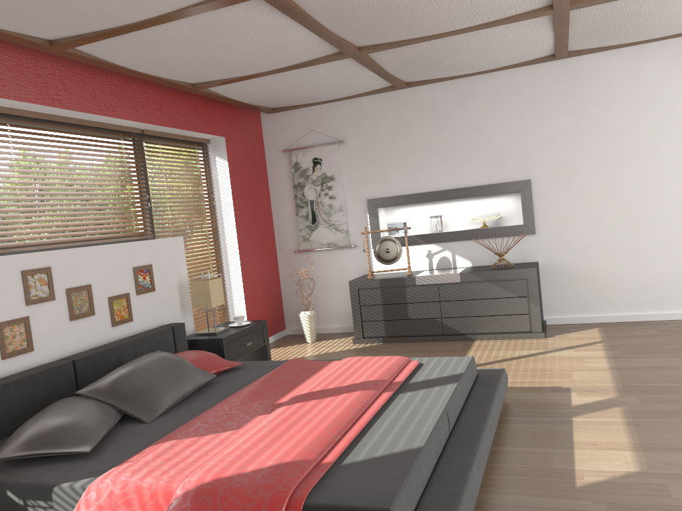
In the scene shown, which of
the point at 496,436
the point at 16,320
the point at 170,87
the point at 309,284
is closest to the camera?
the point at 496,436

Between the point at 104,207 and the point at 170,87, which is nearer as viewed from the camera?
the point at 104,207

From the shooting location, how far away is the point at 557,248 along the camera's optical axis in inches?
215

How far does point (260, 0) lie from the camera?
3.11m

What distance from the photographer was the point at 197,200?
547 cm

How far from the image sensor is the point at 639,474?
8.09ft

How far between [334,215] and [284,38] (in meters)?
2.69

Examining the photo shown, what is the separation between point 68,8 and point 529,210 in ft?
13.6

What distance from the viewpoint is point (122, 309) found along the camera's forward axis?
4027 millimetres

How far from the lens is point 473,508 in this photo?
2208 mm

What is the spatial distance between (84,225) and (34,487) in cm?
233

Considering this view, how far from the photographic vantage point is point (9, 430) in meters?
2.95

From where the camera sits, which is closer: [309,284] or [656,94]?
[656,94]

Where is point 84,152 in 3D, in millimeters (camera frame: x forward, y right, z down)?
(4282, -1857, -751)

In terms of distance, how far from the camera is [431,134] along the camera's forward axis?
576 centimetres

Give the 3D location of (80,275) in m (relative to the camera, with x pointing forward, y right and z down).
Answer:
(3.71, -1.63, 0.12)

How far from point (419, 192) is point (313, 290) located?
61.2 inches

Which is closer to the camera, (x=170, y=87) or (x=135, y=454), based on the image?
(x=135, y=454)

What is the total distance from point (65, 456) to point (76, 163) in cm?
228

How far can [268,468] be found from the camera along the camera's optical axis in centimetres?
205

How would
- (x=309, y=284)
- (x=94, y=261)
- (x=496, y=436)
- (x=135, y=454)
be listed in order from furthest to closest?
(x=309, y=284), (x=94, y=261), (x=496, y=436), (x=135, y=454)

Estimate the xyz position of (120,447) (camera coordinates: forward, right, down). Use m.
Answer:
(2.58, -0.96, 0.84)

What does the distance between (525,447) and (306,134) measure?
4.21 meters
